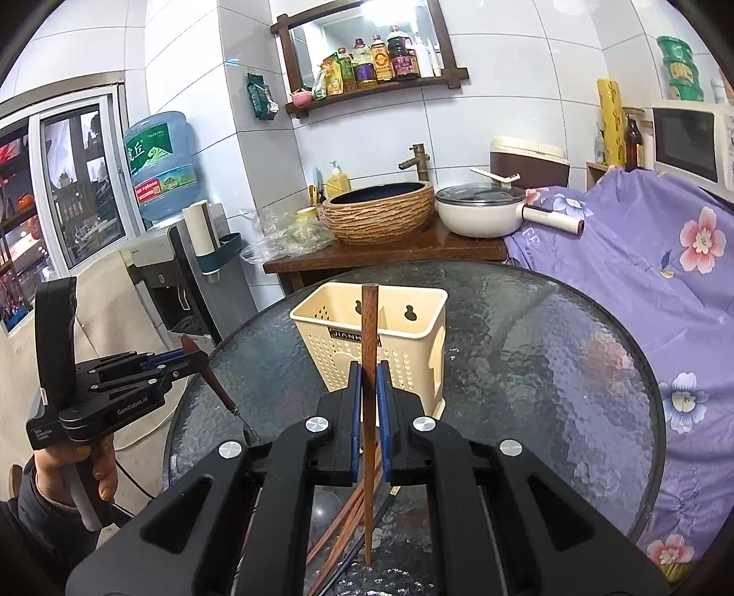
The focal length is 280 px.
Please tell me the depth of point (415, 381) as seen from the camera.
It's about 24.2cm away.
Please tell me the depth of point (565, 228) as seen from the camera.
It's about 57.2cm away.
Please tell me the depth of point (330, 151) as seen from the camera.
It's about 113.0cm away.
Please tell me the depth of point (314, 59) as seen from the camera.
It's about 91.8cm away.
